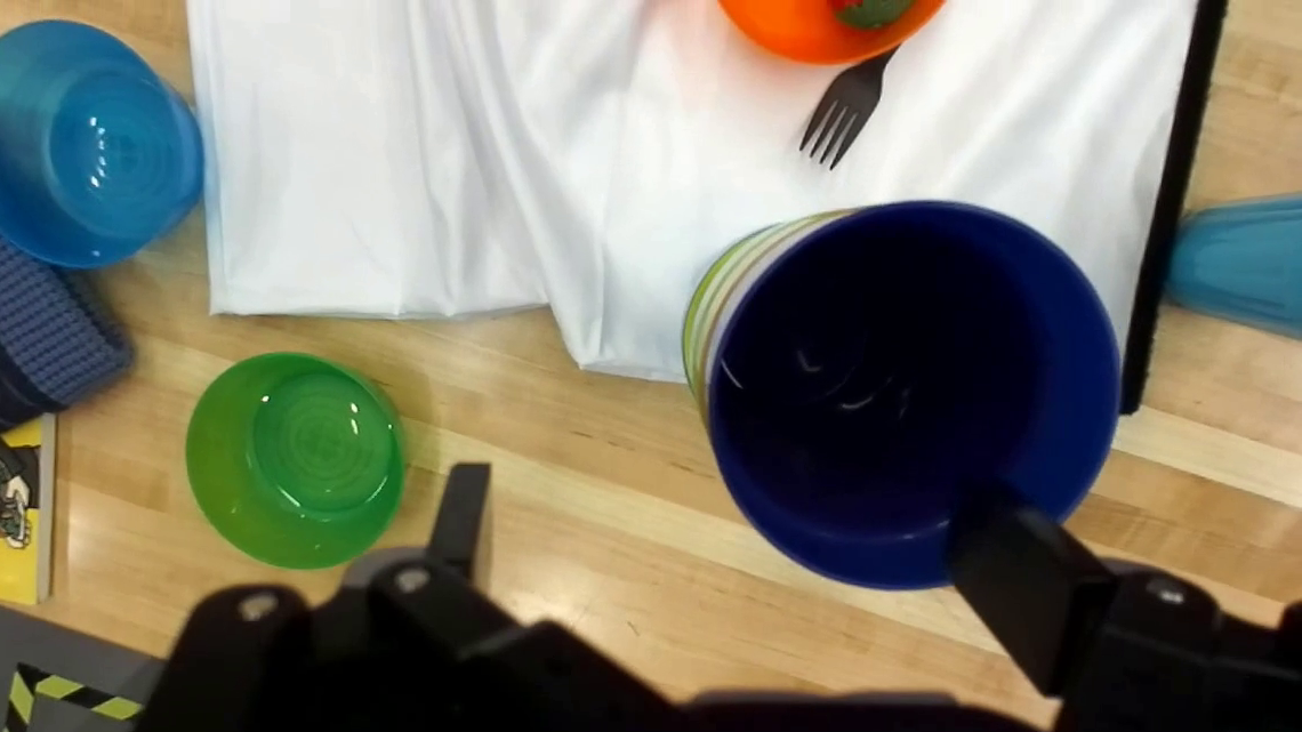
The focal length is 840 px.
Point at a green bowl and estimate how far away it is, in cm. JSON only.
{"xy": [294, 441], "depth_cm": 48.8}
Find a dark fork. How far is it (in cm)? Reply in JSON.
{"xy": [852, 95], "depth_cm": 41.8}
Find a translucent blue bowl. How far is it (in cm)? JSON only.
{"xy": [75, 127], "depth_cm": 46.0}
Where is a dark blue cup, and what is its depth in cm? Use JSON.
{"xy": [943, 386], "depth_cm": 26.4}
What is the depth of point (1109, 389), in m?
0.182
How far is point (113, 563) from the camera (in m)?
0.519
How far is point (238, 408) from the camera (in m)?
0.467
